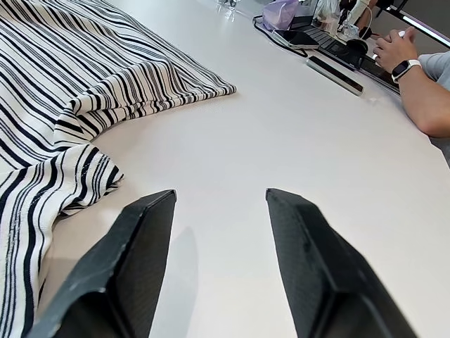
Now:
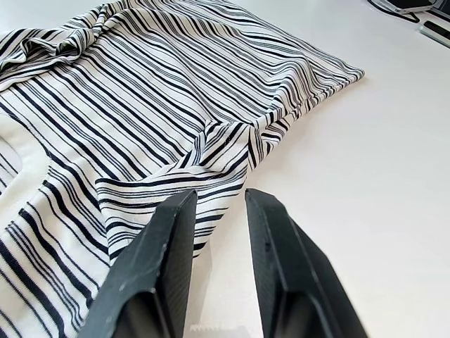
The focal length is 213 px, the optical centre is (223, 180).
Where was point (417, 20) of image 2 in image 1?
[305, 55]
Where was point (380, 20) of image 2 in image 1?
[272, 50]
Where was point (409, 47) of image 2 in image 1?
[293, 75]
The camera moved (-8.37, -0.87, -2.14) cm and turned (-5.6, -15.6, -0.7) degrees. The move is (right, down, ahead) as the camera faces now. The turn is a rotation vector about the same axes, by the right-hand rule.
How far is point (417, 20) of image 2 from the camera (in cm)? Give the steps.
In image 1: (305, 55)
Lens distortion: too large to triangulate
Estimated depth ≈ 45.3 cm
